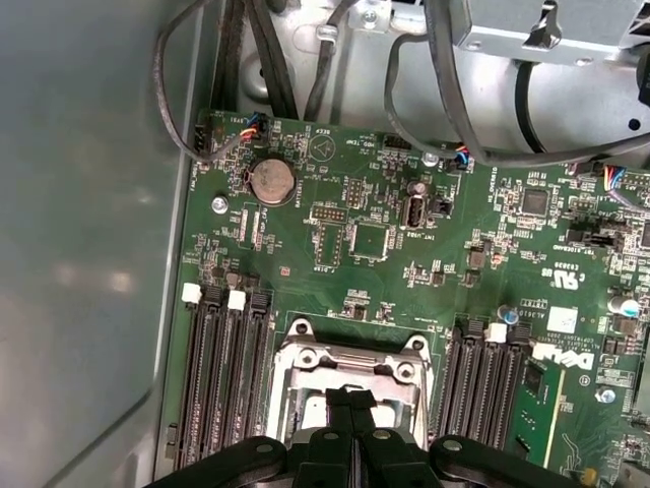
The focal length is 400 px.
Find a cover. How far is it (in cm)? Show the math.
Pixel: (350, 358)
Edge pixels: (272, 379), (430, 394)
Span in the image = √((430 − 272)² + (394 − 379)²) = 159 px
Actual span ≈ 7.5 cm
Depth = focal length × actual span / span in the image = 400 × 7.5 / 159 = 18.9 cm
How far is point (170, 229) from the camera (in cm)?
18.4
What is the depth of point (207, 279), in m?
0.192
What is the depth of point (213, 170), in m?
0.190
